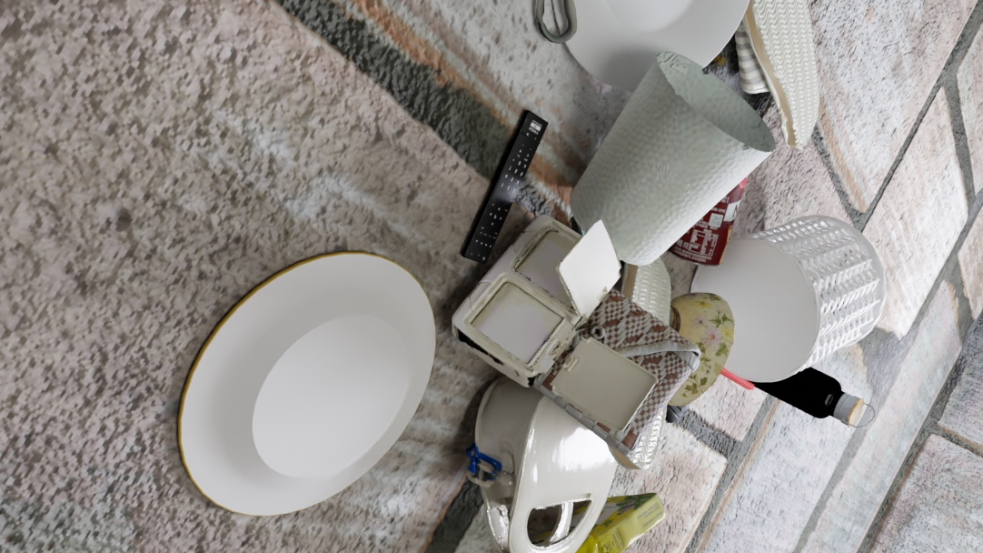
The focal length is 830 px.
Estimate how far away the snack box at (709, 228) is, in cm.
96.4
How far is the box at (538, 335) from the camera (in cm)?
71.7
